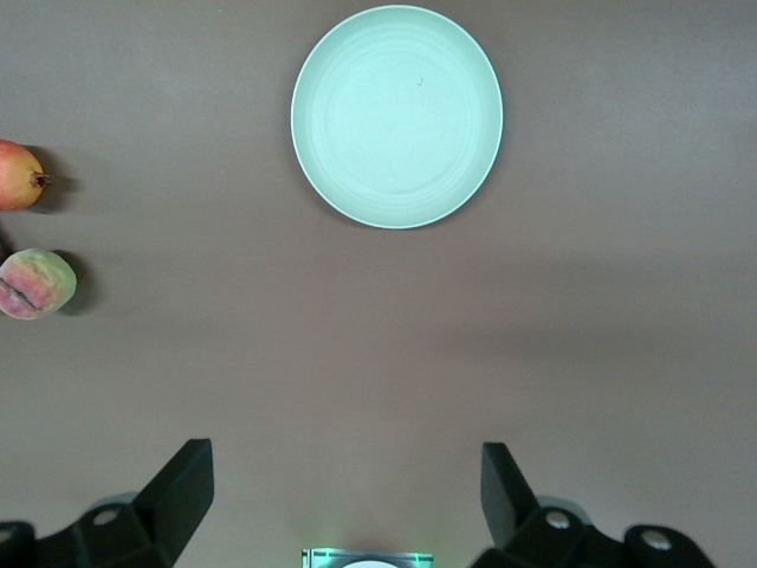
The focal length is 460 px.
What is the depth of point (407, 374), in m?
0.598
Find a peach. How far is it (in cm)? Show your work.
Pixel: (38, 281)
Edges: (38, 250), (38, 317)
Apparent span = 317 - 250 = 67 px
Real span: about 7.7 cm
Depth = focal length * real span / apparent span = 460 * 7.7 / 67 = 52.9 cm
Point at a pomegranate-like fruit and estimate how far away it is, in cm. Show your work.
Pixel: (21, 178)
Edges: (24, 148), (24, 207)
Apparent span = 207 - 148 = 59 px
Real span: about 6.3 cm
Depth = focal length * real span / apparent span = 460 * 6.3 / 59 = 49.1 cm
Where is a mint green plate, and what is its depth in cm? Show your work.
Pixel: (398, 99)
Edges: (291, 117), (502, 117)
Apparent span = 502 - 291 = 211 px
Real span: about 22.6 cm
Depth = focal length * real span / apparent span = 460 * 22.6 / 211 = 49.3 cm
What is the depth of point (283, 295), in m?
0.569
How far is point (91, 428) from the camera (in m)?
0.627
